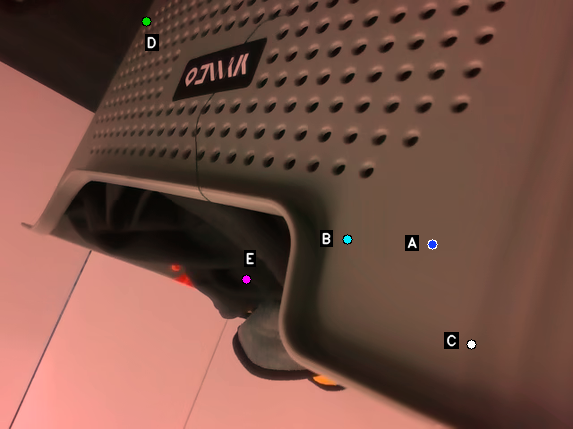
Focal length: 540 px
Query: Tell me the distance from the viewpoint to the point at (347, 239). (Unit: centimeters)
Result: 14.4
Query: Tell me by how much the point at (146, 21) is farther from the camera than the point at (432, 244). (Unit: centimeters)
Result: 20.6
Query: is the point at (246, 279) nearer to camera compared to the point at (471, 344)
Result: no
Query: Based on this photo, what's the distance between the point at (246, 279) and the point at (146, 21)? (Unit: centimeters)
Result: 17.1
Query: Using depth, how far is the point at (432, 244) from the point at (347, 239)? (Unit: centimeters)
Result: 2.5
